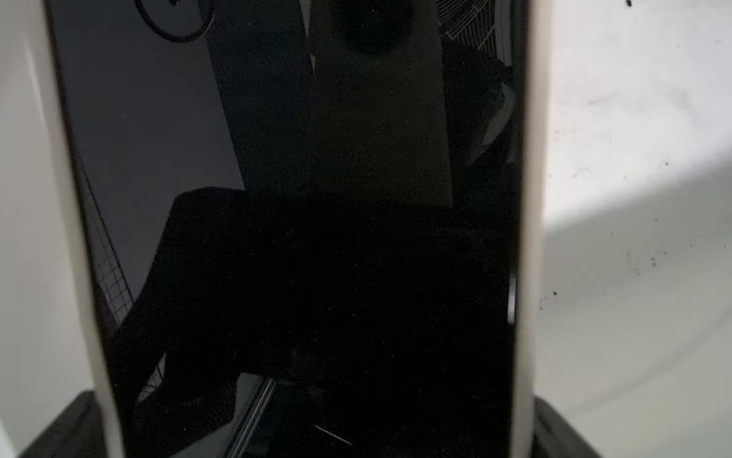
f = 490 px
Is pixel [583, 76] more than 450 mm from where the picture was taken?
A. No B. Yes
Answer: A.
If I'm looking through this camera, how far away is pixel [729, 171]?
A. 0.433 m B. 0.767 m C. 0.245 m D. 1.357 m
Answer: C.
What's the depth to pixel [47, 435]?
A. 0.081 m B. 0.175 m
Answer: A.
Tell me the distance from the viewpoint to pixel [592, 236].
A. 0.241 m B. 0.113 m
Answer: A.
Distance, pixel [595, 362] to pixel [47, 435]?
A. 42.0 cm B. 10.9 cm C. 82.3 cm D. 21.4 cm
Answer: D.
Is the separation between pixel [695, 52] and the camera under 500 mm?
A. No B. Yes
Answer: B.
